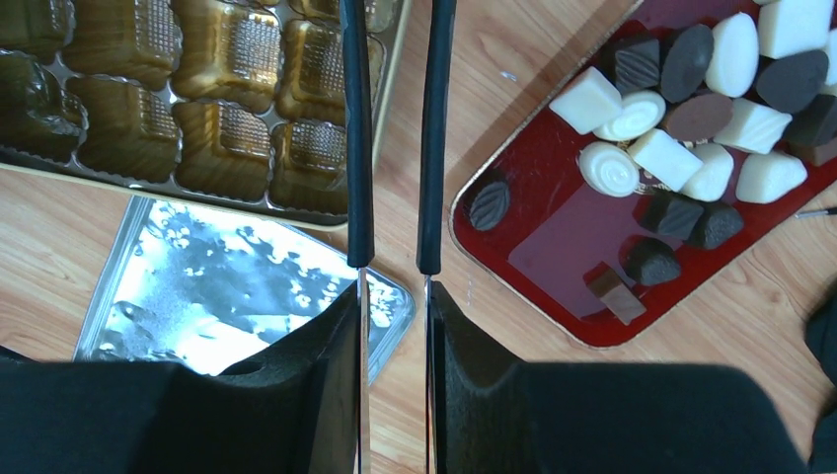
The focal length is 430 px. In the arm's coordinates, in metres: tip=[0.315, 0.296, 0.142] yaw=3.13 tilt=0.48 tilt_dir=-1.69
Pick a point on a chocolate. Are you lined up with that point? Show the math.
Chocolate: at (792, 76)
Spot straight below the gripper: (394, 193)
Error right in the picture ≈ 0.210 m
Error up in the picture ≈ 0.068 m
Picture right, in the arm's axes = (cos(yaw), sin(yaw)) = (cos(3.13), sin(3.13)) = (-1.000, 0.012)
Picture up, in the arm's axes = (-sin(yaw), cos(yaw)) = (-0.012, -1.000)
Move = error right × picture right + error up × picture up = 0.210 × (-1.000, 0.012) + 0.068 × (-0.012, -1.000) = (-0.211, -0.065) m
Goal = tip + move = (0.315, 0.296) + (-0.211, -0.065) = (0.104, 0.231) m
Length of the move = √((-0.211)² + (-0.065)²) = 0.221 m
Lined up (within 0.02 m)? 0.221 ≥ 0.02, so no
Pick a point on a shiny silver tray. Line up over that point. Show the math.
Shiny silver tray: at (219, 278)
Spot straight below the gripper: (394, 193)
Error right in the picture ≈ -0.115 m
Error up in the picture ≈ -0.056 m
Picture right, in the arm's axes = (cos(yaw), sin(yaw)) = (cos(3.13), sin(3.13)) = (-1.000, 0.012)
Picture up, in the arm's axes = (-sin(yaw), cos(yaw)) = (-0.012, -1.000)
Move = error right × picture right + error up × picture up = -0.115 × (-1.000, 0.012) + (-0.056) × (-0.012, -1.000) = (0.116, 0.055) m
Goal = tip + move = (0.315, 0.296) + (0.116, 0.055) = (0.431, 0.351) m
Length of the move = √(0.116² + 0.055²) = 0.128 m
Already lined up (within 0.02 m)? 0.128 ≥ 0.02, so no
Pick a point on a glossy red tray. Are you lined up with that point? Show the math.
Glossy red tray: at (565, 229)
Spot straight below the gripper: (394, 193)
Error right in the picture ≈ 0.109 m
Error up in the picture ≈ -0.025 m
Picture right, in the arm's axes = (cos(yaw), sin(yaw)) = (cos(3.13), sin(3.13)) = (-1.000, 0.012)
Picture up, in the arm's axes = (-sin(yaw), cos(yaw)) = (-0.012, -1.000)
Move = error right × picture right + error up × picture up = 0.109 × (-1.000, 0.012) + (-0.025) × (-0.012, -1.000) = (-0.109, 0.026) m
Goal = tip + move = (0.315, 0.296) + (-0.109, 0.026) = (0.206, 0.322) m
Length of the move = √((-0.109)² + 0.026²) = 0.112 m
Lined up (within 0.02 m)? 0.112 ≥ 0.02, so no
